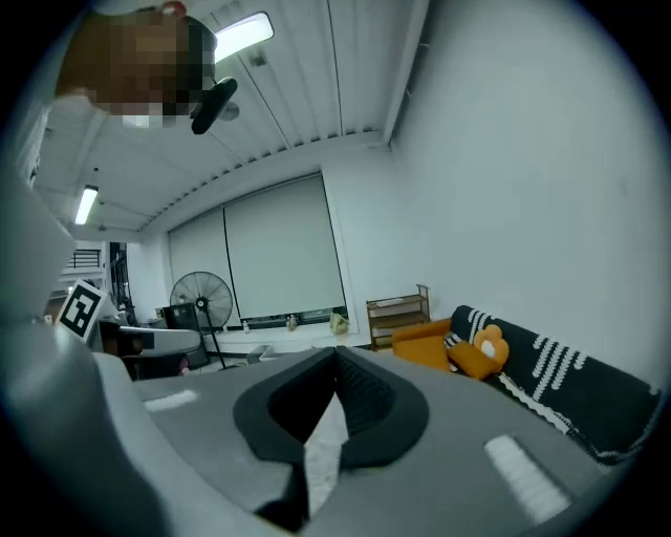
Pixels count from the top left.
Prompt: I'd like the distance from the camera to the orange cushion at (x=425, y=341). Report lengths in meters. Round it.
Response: 1.07 meters

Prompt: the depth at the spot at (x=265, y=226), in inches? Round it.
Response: 88 inches

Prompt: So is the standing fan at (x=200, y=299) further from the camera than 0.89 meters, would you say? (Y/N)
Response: Y

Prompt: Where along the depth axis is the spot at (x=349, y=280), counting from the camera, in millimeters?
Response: 1944 millimeters

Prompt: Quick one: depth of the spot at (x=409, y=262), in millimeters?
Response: 1857 millimeters

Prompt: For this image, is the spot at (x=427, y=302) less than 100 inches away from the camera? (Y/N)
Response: Y

